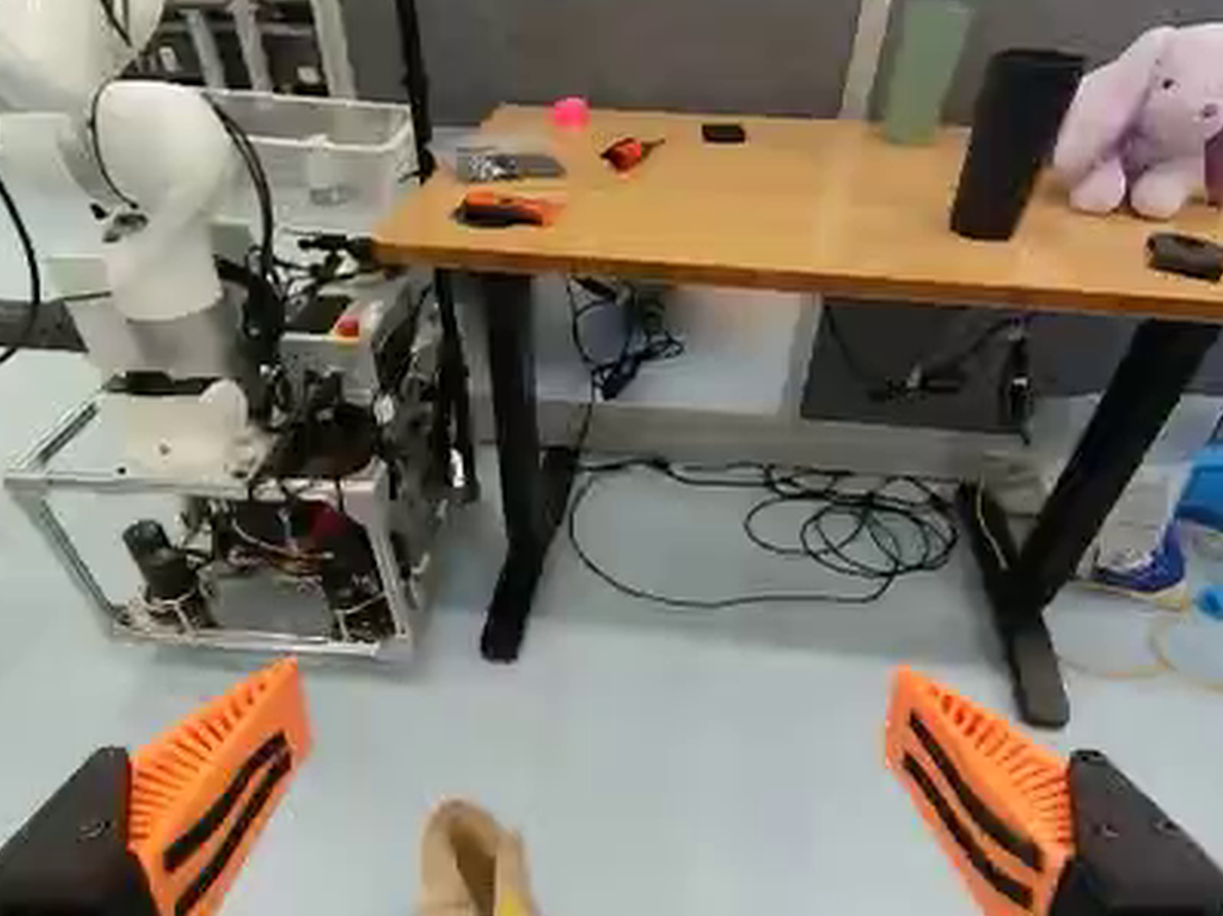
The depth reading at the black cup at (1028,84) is 27 in.
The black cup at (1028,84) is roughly 3 in across.
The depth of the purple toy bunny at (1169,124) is 30 in.
